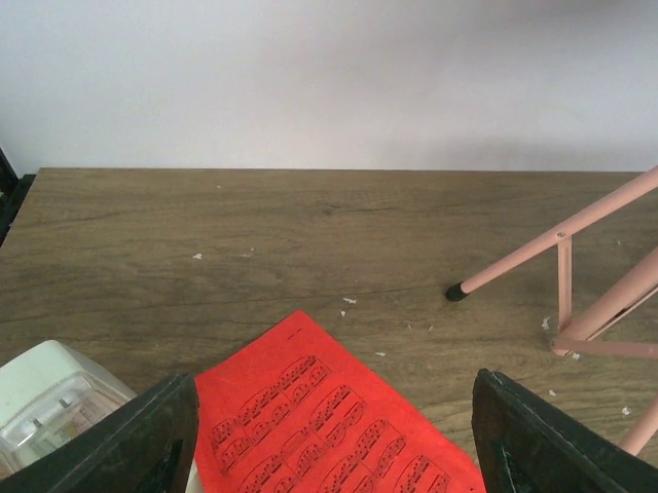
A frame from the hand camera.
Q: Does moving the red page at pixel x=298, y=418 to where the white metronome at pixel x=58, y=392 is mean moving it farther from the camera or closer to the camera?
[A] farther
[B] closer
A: B
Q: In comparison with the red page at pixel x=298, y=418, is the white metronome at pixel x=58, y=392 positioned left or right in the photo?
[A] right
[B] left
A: B
